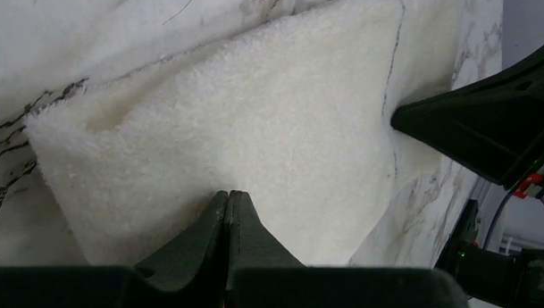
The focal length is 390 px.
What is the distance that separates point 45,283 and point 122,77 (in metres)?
0.109

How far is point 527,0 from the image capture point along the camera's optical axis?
0.543 meters

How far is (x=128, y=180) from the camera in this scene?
0.115 metres

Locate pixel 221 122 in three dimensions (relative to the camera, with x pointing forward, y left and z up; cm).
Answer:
(14.2, 1.9, 1.2)

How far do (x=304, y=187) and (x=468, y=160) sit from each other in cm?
14.1

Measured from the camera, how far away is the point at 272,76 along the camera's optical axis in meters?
0.160

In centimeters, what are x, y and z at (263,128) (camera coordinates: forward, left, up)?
(16.4, 0.4, 1.1)

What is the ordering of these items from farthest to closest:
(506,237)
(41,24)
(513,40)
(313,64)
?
1. (506,237)
2. (513,40)
3. (313,64)
4. (41,24)

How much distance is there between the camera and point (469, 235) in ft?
1.801

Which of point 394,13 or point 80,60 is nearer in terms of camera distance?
point 80,60

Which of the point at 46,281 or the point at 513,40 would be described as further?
the point at 513,40

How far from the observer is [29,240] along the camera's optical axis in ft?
0.378

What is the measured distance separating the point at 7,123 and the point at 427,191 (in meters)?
0.387

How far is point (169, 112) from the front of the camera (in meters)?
0.121

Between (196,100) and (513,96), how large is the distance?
208 mm

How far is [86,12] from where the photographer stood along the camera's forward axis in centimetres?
11.8

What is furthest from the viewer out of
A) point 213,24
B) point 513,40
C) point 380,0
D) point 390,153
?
point 513,40

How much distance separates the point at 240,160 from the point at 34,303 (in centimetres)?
12.6

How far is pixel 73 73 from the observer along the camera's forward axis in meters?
0.118

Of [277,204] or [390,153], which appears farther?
[390,153]

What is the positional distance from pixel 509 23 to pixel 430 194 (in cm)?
32.5

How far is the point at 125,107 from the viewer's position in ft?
0.384

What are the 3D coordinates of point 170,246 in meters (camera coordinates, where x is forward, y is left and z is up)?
(0.090, 0.024, -0.022)
